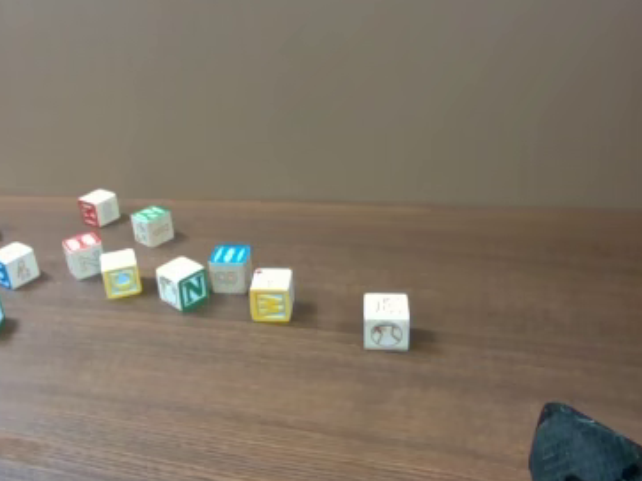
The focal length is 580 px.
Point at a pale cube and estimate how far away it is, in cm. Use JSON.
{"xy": [385, 306], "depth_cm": 39.8}
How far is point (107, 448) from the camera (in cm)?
34.0
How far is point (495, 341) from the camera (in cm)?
40.0
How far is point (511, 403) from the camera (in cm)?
34.6
